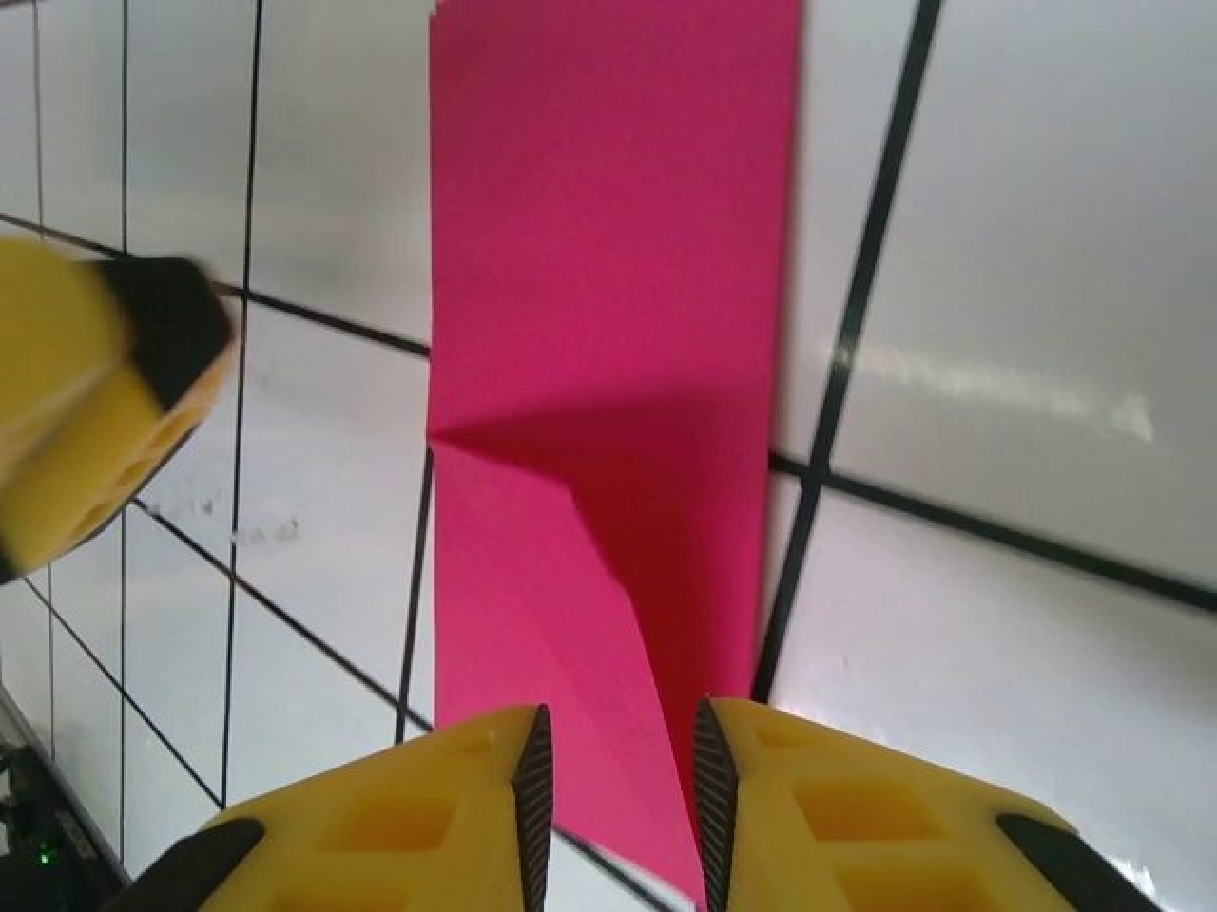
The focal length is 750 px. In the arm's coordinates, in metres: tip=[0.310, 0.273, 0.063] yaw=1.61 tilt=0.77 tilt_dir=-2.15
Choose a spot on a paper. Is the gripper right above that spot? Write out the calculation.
Paper: at (611, 133)
Where the gripper would land: (801, 642)
Offset right in the image ≈ -0.036 m
Offset up in the image ≈ 0.096 m
Image right, in the arm's axes = (cos(yaw), sin(yaw)) = (cos(1.61), sin(1.61)) = (-0.039, 0.999)
Image up, in the arm's axes = (-sin(yaw), cos(yaw)) = (-0.999, -0.039)
Move = offset right · image right + offset up · image up = -0.036 · (-0.039, 0.999) + 0.096 · (-0.999, -0.039) = (-0.095, -0.040) m
New position = tip + move = (0.310, 0.273) + (-0.095, -0.040) = (0.215, 0.233) m
Distance to move = √((-0.095)² + (-0.040)²) = 0.103 m
Lined up (within 0.02 m)? 0.103 ≥ 0.02, so no
